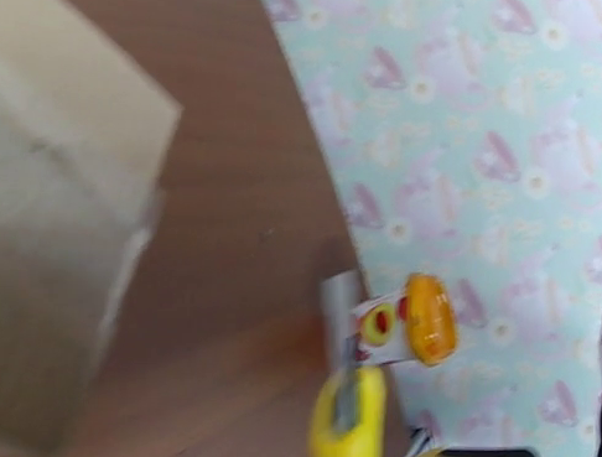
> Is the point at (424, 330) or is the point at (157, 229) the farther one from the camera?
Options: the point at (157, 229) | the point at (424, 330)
the point at (424, 330)
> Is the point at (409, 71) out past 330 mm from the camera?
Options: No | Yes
Yes
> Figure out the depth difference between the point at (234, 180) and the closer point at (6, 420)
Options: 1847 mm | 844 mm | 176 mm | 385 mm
385 mm
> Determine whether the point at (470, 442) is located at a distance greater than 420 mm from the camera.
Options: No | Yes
Yes
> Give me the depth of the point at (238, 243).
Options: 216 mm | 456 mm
456 mm
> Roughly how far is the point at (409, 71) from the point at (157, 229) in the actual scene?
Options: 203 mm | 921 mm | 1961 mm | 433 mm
433 mm
